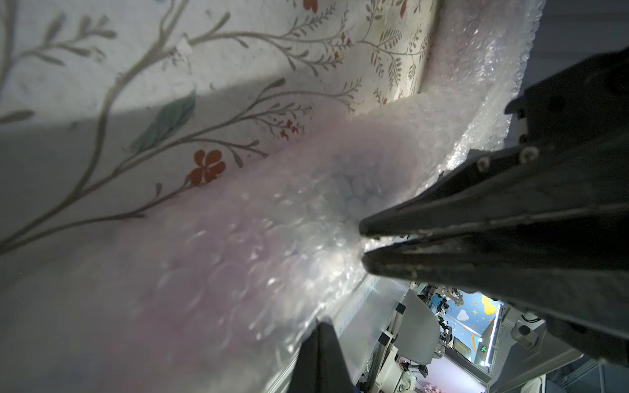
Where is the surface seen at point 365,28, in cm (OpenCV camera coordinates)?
(3.2, -9.7, 14.2)

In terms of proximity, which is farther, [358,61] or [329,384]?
[358,61]

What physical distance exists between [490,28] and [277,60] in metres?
0.198

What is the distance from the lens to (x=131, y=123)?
2.81 inches

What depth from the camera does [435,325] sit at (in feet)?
3.802

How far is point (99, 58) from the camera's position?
0.062 meters

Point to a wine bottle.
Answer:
[210, 263]

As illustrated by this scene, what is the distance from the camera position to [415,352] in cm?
105.8

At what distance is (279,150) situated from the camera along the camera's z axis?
0.122 meters

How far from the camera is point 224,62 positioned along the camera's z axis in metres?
0.086

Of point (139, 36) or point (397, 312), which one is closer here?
point (139, 36)

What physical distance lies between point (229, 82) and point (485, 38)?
222 mm

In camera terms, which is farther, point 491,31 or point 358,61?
point 491,31

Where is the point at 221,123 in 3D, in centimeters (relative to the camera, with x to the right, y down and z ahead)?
(-3.7, -2.8, 9.3)

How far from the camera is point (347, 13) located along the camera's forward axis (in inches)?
4.95

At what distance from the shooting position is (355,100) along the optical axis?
16.1 cm

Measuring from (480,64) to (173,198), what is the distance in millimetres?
256

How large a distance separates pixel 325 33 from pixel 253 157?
2.79 inches
